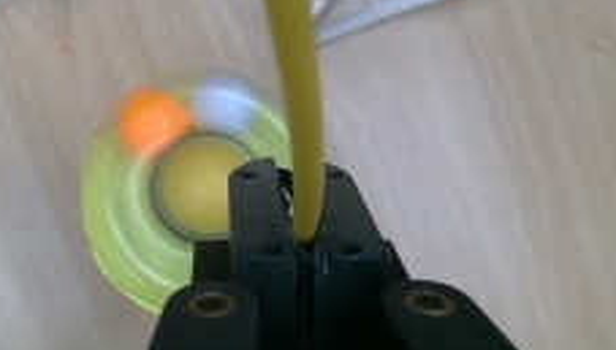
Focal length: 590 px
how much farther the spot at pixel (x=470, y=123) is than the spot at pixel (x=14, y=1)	0.077m
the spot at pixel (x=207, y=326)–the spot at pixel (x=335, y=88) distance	0.278m
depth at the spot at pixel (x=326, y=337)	0.084m
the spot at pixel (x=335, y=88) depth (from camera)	0.338m
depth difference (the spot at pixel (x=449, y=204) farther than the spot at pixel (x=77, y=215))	0.062m
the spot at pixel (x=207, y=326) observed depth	0.069m
